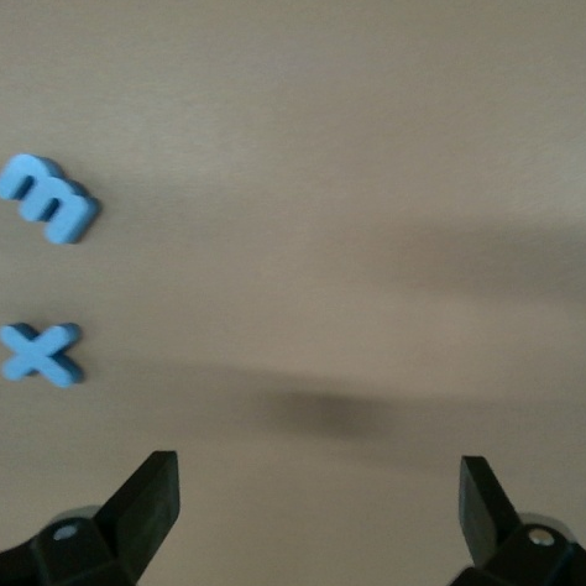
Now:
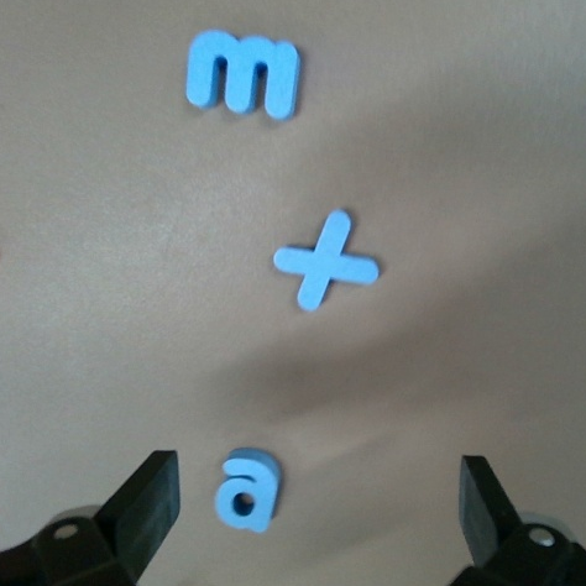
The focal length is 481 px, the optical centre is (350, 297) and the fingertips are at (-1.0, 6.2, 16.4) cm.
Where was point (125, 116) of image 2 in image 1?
out of view
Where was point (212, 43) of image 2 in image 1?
[28, 165]
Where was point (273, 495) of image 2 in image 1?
out of view
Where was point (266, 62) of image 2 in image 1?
[63, 201]
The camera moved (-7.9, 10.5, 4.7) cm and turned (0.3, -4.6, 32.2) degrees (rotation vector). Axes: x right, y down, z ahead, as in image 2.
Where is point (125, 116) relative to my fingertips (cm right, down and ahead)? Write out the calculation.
Same point in image 1: out of view, so can't triangulate
Estimated depth ≈ 17.2 cm
Right of the camera = (x - centre x) · depth / focal length = (125 - 350) · 17.2 / 481 = -8.0 cm
Down from the camera = (y - centre y) · depth / focal length = (116 - 297) · 17.2 / 481 = -6.5 cm
Offset = (right, down, depth) - fingertips = (-8.0, -6.5, 17.2) - (-1.0, 6.2, 16.4) = (-7.0, -12.7, 0.8) cm
Between the fingers? no
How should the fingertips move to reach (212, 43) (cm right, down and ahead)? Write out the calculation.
Same point in image 1: (28, 165)
Lens distortion: small
Without the rotation = (28, 165) rotated by (-0.3, 4.6, -32.2) degrees = (61, 346)
Shift in y = 346 - 43 = 303 px
Pixels from centre = 346 - 297 = 49 px
Depth = (focal length · move down - pixels from centre · move ahead) / shift = (481 · 10.5 - 49 · 4.7) / 303 = (5050.5 - 230.3) / 303 = 4820.2 / 303 = 15.9 cm
Right of the camera = (x - centre x) · depth / focal length = (212 - 350) · 15.9 / 481 = -4.6 cm
Down from the camera = (y - centre y) · depth / focal length = (43 - 297) · 15.9 / 481 = -8.4 cm
Offset = (right, down, depth) - fingertips = (-4.6, -8.4, 15.9) - (-1.0, 6.2, 16.4) = (-3.6, -14.6, -0.5) cm
Between the fingers? no
